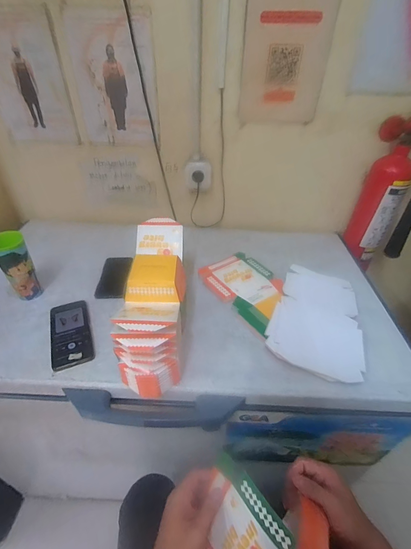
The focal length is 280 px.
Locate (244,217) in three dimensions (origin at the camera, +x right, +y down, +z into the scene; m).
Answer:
(0.136, -0.202, 0.987)

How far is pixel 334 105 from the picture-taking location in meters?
0.78

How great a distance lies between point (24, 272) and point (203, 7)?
746 millimetres

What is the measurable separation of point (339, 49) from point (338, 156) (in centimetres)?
26.4

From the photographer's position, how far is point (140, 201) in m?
0.97

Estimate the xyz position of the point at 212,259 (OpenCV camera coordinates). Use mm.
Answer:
(23, -45, 857)

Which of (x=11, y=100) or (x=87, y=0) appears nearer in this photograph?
(x=87, y=0)

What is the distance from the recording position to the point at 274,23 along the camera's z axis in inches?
26.19

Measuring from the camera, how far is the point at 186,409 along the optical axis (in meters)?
0.54

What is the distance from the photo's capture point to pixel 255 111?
79.7cm

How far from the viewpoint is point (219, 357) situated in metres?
0.57

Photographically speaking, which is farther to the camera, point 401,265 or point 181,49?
point 401,265

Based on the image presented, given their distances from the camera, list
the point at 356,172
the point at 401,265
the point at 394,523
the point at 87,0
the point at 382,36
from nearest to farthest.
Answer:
the point at 87,0 < the point at 382,36 < the point at 356,172 < the point at 401,265 < the point at 394,523

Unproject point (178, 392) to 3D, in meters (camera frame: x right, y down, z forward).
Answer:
(-0.051, 0.225, 0.532)

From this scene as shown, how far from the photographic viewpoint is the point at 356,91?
75.3 centimetres

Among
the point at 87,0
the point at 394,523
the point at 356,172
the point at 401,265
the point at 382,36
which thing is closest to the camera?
the point at 87,0

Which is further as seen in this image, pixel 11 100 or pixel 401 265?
pixel 401 265

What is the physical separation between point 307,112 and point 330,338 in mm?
622

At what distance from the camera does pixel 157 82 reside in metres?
0.76

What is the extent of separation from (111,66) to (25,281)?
1.944 feet

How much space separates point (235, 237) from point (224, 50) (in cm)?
51.0

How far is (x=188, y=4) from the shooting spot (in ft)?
2.14

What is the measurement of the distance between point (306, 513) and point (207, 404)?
0.22 metres
